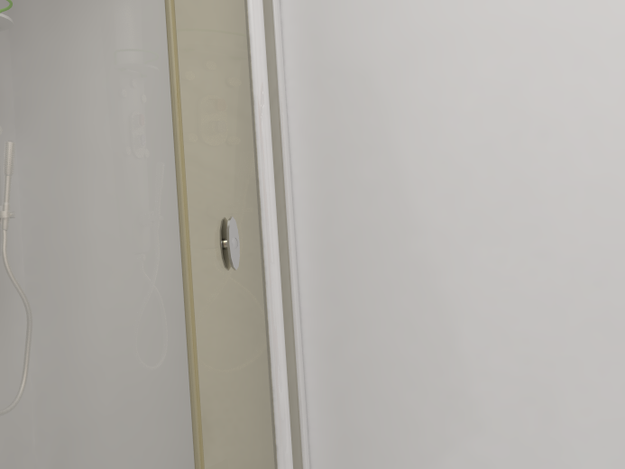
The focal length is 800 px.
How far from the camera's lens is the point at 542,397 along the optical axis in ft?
5.92

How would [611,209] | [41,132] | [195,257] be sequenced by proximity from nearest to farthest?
[195,257]
[611,209]
[41,132]

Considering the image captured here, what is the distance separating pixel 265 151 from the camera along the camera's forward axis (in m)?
1.78

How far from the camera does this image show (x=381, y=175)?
1.94m

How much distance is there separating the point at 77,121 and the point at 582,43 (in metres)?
1.35

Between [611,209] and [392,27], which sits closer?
[611,209]

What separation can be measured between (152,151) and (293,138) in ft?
1.34

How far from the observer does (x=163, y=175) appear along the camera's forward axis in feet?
7.06

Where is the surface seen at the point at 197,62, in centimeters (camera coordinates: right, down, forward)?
(-23, -34, 161)

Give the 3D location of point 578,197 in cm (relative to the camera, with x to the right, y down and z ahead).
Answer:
(59, -8, 177)

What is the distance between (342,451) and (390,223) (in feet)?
1.90

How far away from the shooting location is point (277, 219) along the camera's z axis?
187cm

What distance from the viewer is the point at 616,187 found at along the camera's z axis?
1744 millimetres

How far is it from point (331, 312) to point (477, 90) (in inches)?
25.2

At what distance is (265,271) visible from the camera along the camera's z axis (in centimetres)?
178

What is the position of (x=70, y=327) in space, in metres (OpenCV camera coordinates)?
(-0.68, 0.26, 2.27)

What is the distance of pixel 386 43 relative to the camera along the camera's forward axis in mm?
1935

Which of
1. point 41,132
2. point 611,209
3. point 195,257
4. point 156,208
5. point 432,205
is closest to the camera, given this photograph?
point 195,257

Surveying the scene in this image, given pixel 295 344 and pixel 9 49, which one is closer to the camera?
pixel 295 344

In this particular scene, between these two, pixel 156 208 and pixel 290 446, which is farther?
pixel 156 208

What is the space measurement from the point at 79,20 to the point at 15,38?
23 cm

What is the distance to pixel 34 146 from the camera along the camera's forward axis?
2.31 metres

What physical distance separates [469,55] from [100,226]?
3.59 ft
